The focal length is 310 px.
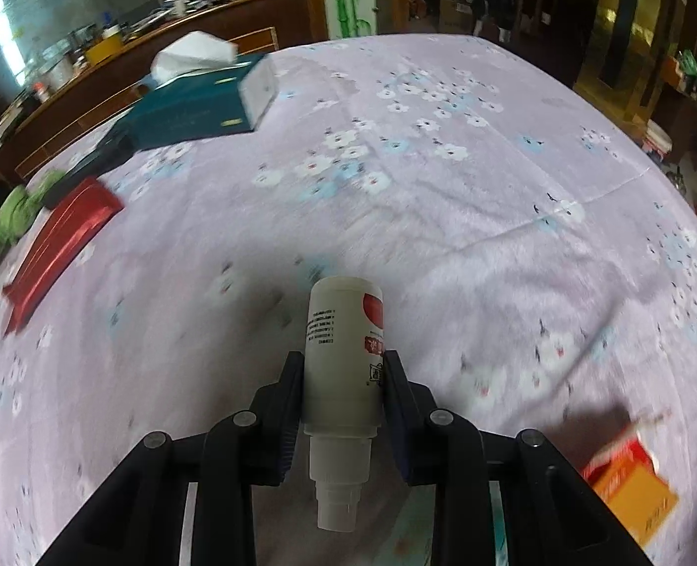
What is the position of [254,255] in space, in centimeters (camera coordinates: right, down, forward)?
(-5.4, -1.6, 16.9)

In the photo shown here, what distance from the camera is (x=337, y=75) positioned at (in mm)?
291

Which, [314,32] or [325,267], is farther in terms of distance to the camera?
[314,32]

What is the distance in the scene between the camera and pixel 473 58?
1.058 ft

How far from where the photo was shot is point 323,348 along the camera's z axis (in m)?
0.10

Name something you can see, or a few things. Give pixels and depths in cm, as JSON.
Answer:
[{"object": "small white bottle", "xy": [344, 363], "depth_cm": 10.1}]

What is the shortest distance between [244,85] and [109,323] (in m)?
0.21

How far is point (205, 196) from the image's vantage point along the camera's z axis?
0.20 meters

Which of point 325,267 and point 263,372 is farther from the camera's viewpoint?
point 325,267

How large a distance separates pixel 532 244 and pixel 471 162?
79 mm

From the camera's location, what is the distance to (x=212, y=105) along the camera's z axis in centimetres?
21.1

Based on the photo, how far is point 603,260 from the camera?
15.1cm

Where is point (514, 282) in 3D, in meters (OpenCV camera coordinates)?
(0.091, 0.000, 0.150)

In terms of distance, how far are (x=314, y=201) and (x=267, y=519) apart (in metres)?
0.18

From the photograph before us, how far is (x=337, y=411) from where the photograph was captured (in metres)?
0.10

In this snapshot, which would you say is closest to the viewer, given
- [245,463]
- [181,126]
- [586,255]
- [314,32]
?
[245,463]

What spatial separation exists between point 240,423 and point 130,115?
31.7 centimetres

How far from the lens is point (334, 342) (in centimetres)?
10.4
